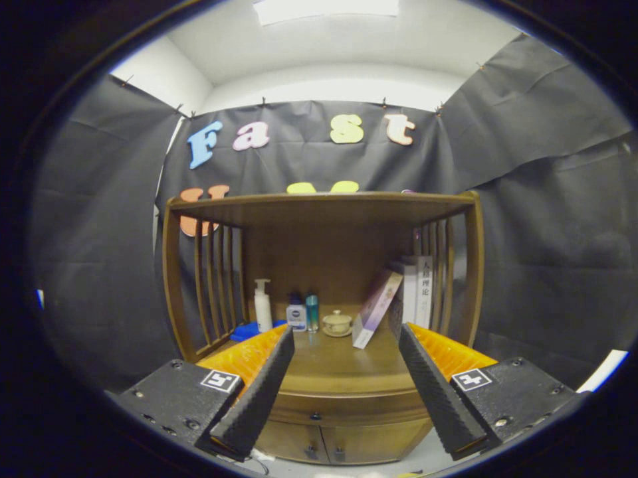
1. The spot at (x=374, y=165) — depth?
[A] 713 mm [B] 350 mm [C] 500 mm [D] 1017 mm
D
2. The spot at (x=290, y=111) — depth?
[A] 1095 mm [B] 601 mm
A
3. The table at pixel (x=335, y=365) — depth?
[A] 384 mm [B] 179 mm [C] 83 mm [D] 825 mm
A
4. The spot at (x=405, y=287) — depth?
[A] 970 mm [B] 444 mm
B
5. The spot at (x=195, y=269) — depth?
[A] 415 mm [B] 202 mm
A
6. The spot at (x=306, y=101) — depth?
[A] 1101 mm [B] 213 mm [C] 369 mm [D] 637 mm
A
